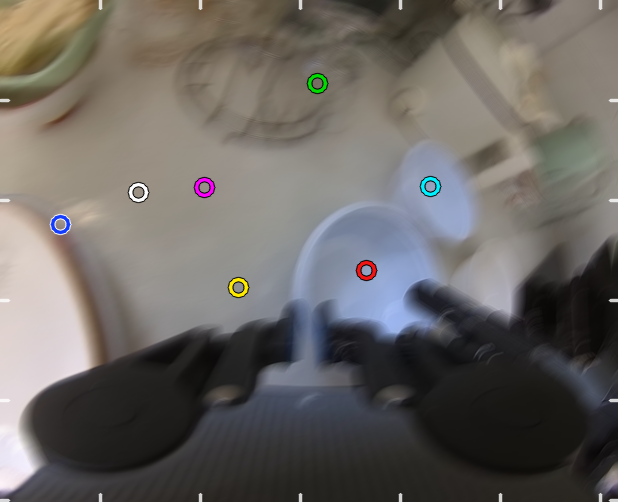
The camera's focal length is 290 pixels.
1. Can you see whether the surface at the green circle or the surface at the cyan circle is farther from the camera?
the surface at the cyan circle
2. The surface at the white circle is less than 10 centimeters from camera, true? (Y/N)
N
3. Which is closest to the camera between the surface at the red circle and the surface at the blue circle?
the surface at the blue circle
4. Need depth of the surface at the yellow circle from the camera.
22.0 centimeters
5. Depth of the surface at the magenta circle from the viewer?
22.7 centimeters
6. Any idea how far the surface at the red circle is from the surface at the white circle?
19.6 centimeters
